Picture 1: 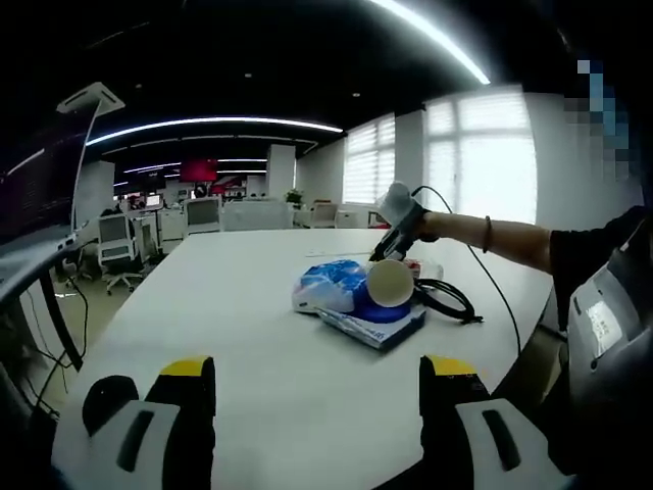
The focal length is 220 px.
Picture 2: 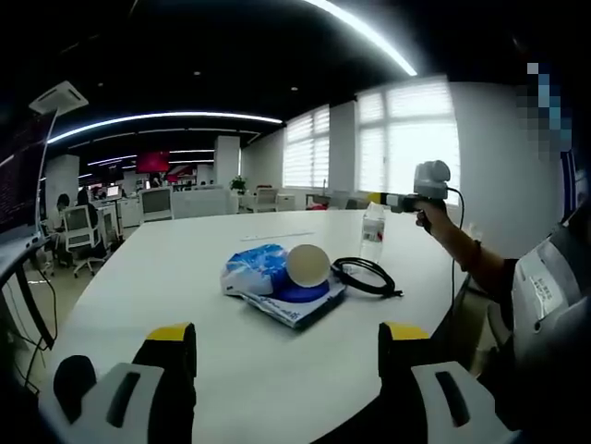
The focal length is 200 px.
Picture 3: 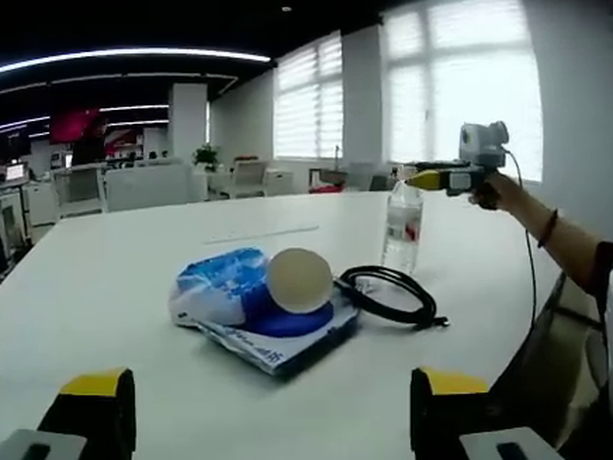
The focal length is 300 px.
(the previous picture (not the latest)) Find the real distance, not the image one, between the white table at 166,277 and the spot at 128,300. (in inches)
Just about 4.3 inches.
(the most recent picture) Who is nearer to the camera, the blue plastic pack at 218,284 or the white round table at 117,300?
The blue plastic pack is closer.
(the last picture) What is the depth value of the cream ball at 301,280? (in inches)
It's roughly 12.6 inches from the lens.
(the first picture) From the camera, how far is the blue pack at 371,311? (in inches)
It's 11.9 inches away.
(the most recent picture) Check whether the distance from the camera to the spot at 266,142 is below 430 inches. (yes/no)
yes
